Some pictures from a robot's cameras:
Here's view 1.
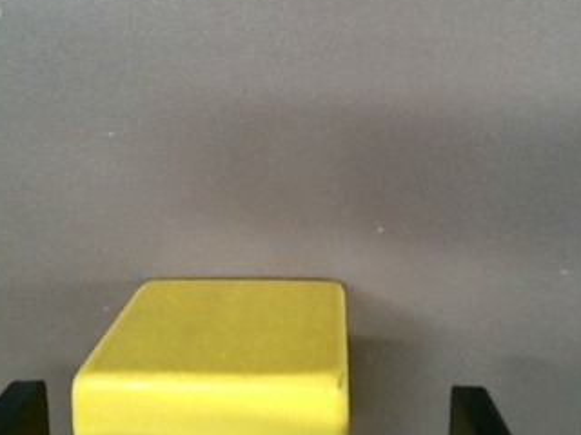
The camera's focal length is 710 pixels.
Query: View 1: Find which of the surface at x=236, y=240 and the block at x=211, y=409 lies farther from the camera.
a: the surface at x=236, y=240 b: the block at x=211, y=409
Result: a
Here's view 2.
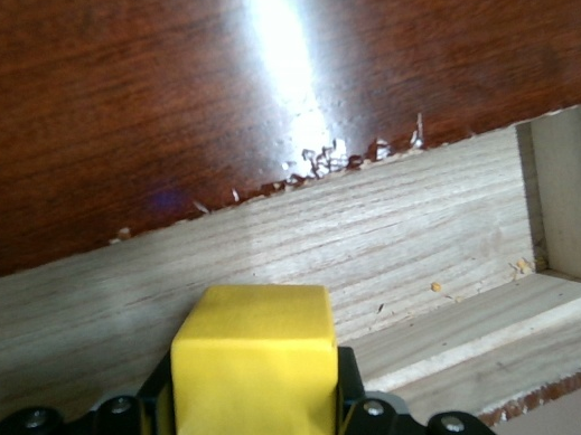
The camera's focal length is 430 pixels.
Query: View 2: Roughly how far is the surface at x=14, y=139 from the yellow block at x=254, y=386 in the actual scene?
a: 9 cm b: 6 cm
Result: a
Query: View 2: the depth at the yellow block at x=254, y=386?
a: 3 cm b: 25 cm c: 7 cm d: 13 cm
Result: d
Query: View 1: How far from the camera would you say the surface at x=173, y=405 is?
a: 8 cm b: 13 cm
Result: b
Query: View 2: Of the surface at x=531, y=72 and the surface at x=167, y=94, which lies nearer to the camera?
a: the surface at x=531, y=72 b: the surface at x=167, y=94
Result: b
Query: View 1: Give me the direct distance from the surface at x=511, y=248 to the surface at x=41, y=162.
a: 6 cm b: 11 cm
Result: b
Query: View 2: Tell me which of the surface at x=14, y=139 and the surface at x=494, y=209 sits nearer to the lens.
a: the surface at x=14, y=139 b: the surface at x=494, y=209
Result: a
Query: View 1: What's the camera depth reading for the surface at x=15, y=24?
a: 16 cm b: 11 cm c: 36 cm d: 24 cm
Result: a
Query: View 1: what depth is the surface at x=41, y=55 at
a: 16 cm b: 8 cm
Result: a
